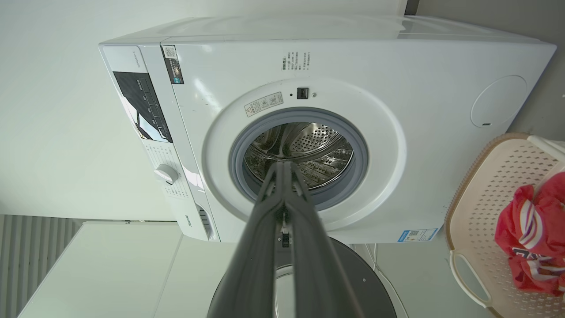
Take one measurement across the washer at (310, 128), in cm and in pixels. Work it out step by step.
Actual size ≈ 81.9 cm
Edges: (133, 126), (505, 131)
Size in pixels = √((505 − 133)² + (131 − 126)²) = 372 px
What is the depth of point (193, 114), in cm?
44.2
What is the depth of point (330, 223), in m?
0.68
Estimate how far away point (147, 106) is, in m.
0.45
